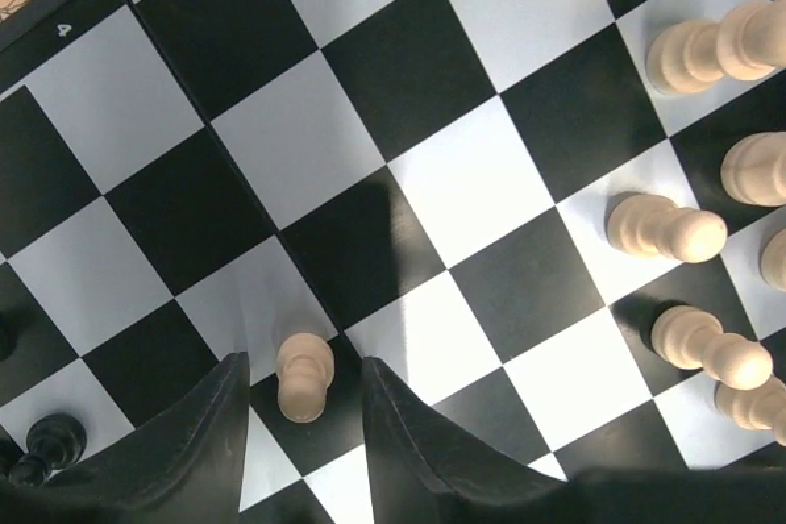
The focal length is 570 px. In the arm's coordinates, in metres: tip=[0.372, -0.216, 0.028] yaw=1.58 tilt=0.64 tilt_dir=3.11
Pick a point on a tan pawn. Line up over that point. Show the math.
Tan pawn: pixel (656, 228)
Spot straight below the gripper: (308, 368)
Offset right in the picture ~ 0.079 m
Offset up in the picture ~ 0.038 m
Picture right, in the arm's axes = (cos(yaw), sin(yaw)) = (cos(1.58), sin(1.58)) = (-0.009, 1.000)
Picture up, in the arm's axes = (-sin(yaw), cos(yaw)) = (-1.000, -0.009)
Move = offset right * picture right + offset up * picture up = 0.079 * (-0.009, 1.000) + 0.038 * (-1.000, -0.009) = (-0.039, 0.079) m
Target = tip + move = (0.372, -0.216) + (-0.039, 0.079) = (0.333, -0.137) m
Length of the move = sqrt((-0.039)**2 + 0.079**2) = 0.088 m
Already lined up (within 0.02 m)? 0.088 >= 0.02, so no
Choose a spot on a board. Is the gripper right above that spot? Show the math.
Board: pixel (207, 178)
Spot straight below the gripper: (308, 368)
Offset right in the picture ~ -0.026 m
Offset up in the picture ~ 0.048 m
Picture right, in the arm's axes = (cos(yaw), sin(yaw)) = (cos(1.58), sin(1.58)) = (-0.009, 1.000)
Picture up, in the arm's axes = (-sin(yaw), cos(yaw)) = (-1.000, -0.009)
Move = offset right * picture right + offset up * picture up = -0.026 * (-0.009, 1.000) + 0.048 * (-1.000, -0.009) = (-0.048, -0.026) m
Target = tip + move = (0.372, -0.216) + (-0.048, -0.026) = (0.324, -0.242) m
Length of the move = sqrt((-0.048)**2 + (-0.026)**2) = 0.055 m
Lined up (within 0.02 m)? 0.055 >= 0.02, so no
